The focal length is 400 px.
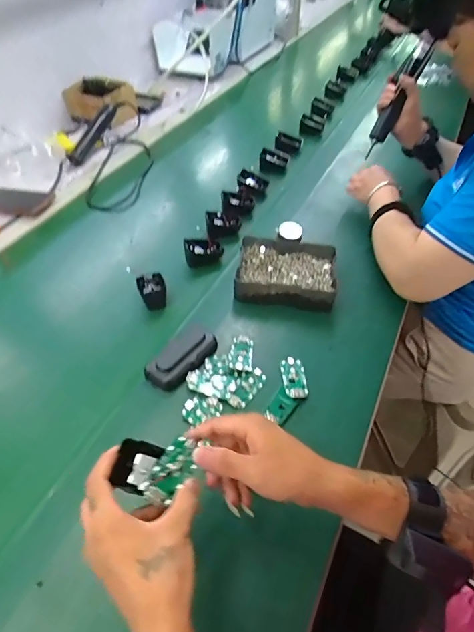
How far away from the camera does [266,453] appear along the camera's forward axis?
35.3 centimetres

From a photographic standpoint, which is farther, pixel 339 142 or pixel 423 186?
pixel 339 142

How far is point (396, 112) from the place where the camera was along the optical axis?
32.27 inches

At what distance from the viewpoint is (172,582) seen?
0.29 meters

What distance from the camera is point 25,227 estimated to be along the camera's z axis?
807mm

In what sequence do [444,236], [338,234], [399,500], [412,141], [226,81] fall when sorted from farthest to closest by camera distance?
1. [226,81]
2. [412,141]
3. [338,234]
4. [444,236]
5. [399,500]

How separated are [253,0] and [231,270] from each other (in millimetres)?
1259

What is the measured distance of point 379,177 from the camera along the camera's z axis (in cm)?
74.0

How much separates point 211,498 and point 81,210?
2.134ft

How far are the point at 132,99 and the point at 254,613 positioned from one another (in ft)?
3.91

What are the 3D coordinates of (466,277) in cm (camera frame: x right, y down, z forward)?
(33.1, -5.5, 57.5)

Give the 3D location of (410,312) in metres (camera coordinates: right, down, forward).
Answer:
(0.320, -0.007, 0.737)

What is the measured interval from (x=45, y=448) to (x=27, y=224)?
17.64 inches

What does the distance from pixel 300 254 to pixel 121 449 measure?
444 millimetres

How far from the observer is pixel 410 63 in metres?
0.85

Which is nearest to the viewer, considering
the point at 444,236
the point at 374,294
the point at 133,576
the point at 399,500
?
the point at 133,576

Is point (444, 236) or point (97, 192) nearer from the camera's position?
point (444, 236)

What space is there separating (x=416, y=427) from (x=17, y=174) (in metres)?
1.25

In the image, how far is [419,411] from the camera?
1.14 metres

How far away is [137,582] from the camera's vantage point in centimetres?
28.4

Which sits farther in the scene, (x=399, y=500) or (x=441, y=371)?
(x=441, y=371)

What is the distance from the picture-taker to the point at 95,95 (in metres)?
1.08

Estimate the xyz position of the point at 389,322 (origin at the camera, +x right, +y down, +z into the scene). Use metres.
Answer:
(0.234, 0.010, 0.612)
